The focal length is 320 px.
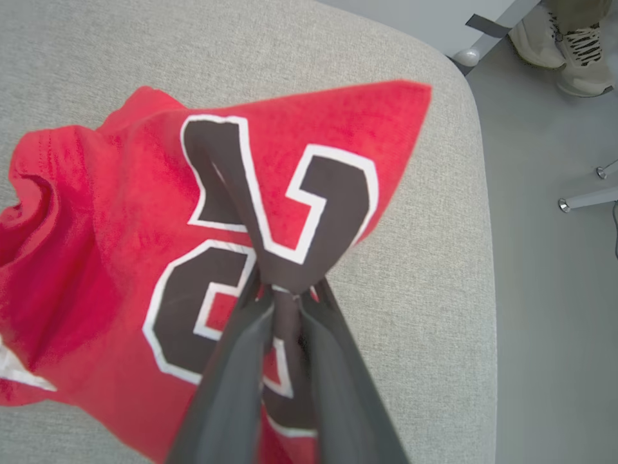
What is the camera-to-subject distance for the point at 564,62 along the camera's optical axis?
4.219 ft

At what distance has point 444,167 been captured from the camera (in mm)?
301

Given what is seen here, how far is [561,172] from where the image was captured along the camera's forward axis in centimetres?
113.1

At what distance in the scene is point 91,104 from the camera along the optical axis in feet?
0.650

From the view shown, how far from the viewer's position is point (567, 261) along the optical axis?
101.8 cm

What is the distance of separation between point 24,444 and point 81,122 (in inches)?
7.65

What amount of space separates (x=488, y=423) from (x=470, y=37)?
0.555 meters

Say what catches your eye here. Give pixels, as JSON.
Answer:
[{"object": "garment", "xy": [121, 225]}]

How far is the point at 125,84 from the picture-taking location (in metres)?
0.211

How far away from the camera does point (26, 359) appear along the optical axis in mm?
131

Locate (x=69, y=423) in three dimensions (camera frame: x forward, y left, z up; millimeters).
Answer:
(158, 132, -106)

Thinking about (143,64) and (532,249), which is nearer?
(143,64)

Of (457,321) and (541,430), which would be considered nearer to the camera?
(457,321)

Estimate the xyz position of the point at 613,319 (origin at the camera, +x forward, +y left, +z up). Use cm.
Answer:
(96.5, -87.2, -25.2)

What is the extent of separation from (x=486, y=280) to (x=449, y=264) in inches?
1.51

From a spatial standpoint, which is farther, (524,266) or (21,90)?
(524,266)

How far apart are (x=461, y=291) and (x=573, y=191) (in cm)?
118.3

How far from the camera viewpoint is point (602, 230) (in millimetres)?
1123
